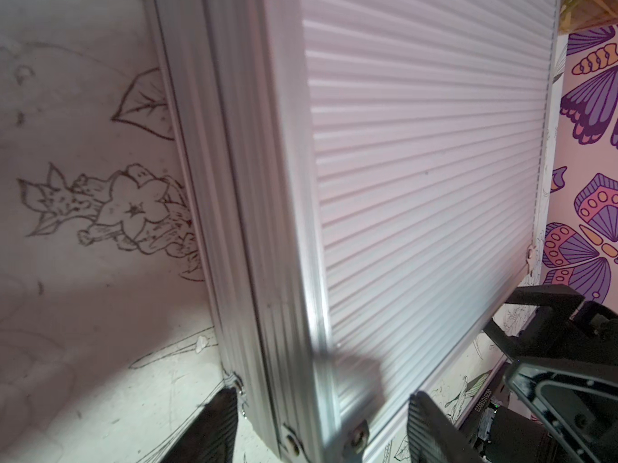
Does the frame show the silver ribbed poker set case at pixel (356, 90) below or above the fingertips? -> above
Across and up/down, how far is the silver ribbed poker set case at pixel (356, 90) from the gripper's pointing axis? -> 0.006 metres to the right / 0.085 metres up
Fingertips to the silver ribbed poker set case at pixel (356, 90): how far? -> 0.086 metres
